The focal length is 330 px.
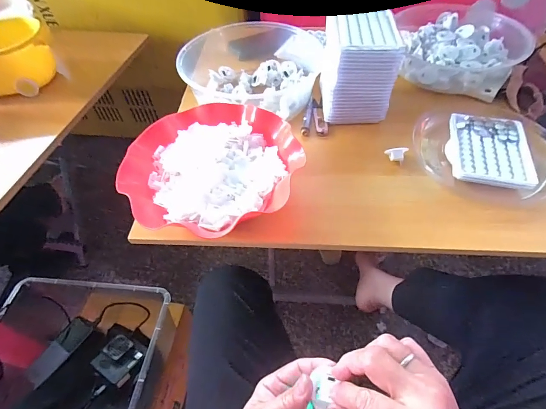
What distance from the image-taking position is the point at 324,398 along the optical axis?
0.276 meters

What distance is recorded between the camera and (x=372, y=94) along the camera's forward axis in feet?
1.636

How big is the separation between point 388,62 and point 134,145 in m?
0.370

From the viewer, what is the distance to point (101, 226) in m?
0.984

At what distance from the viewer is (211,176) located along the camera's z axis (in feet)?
1.391

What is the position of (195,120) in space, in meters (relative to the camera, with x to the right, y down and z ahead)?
(-0.115, -0.125, 0.485)

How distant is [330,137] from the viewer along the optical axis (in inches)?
20.83

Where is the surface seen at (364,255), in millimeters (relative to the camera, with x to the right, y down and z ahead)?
(258, 144, 920)

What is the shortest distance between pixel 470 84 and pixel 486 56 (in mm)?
75

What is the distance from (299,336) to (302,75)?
630 mm

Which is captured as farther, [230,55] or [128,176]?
[230,55]

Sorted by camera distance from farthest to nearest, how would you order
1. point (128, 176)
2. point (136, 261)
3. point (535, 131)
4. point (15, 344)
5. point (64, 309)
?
1. point (136, 261)
2. point (64, 309)
3. point (15, 344)
4. point (535, 131)
5. point (128, 176)

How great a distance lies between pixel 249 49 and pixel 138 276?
71.8 cm

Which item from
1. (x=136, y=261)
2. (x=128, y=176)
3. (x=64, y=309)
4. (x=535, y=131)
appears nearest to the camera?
(x=128, y=176)

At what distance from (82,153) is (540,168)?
3.316ft

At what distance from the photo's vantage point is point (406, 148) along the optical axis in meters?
0.472

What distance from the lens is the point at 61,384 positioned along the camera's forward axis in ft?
1.872

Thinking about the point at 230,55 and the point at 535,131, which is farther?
the point at 230,55

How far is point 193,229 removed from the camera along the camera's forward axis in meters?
0.375

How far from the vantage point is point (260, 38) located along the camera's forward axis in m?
0.657

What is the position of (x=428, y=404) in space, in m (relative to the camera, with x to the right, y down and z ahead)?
(0.105, 0.135, 0.221)

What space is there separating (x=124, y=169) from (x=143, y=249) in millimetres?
656

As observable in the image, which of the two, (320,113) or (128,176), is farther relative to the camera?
(320,113)
